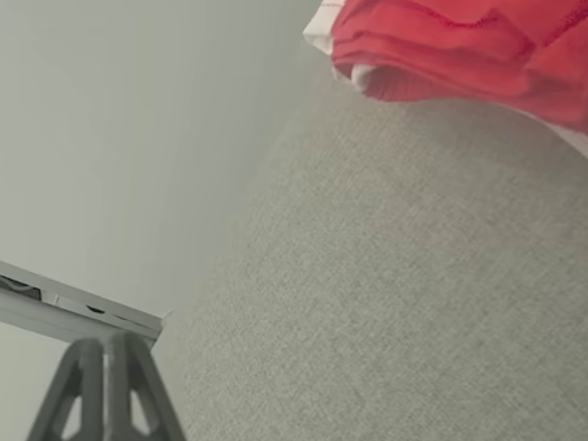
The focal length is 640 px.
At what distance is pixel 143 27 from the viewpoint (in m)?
0.636

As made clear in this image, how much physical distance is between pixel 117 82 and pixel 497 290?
1.697 ft

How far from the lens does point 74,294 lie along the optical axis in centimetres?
73.6

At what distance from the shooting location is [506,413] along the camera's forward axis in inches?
7.73

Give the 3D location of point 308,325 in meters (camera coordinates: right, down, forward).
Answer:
(0.006, 0.046, 0.291)

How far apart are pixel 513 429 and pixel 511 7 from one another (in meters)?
0.109

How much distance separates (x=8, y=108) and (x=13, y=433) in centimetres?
43.7

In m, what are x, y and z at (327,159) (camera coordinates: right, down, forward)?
(0.014, -0.031, 0.349)

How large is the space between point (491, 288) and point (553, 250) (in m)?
0.021

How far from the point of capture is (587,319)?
191mm

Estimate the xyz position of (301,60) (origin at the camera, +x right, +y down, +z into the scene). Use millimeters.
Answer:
(2, -160, 696)

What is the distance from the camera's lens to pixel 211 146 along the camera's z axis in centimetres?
70.8

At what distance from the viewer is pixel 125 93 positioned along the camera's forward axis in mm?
655

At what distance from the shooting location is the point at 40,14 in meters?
0.599

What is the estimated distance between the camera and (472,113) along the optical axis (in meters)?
0.267

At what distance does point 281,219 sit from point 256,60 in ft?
1.182

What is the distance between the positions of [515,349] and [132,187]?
55.6cm

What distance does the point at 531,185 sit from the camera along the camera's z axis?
22.8cm
